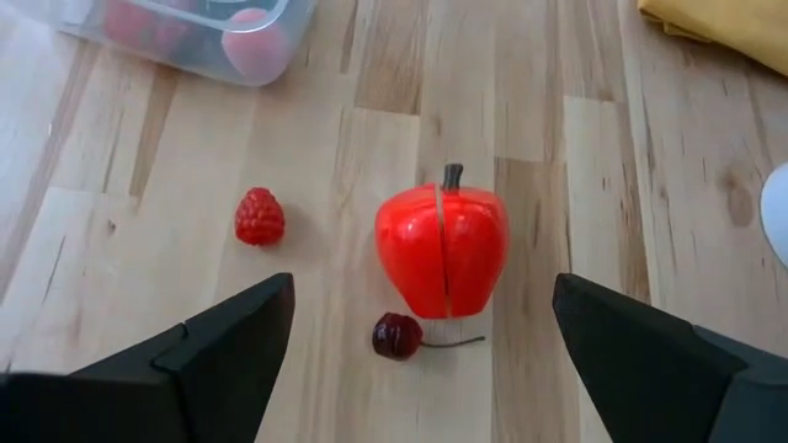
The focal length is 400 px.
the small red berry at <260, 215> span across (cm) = 2.2
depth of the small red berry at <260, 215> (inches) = 7.1
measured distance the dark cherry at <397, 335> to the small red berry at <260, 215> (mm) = 81
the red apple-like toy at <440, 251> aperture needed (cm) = 5.6
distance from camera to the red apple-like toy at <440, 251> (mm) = 156
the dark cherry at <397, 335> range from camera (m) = 0.173
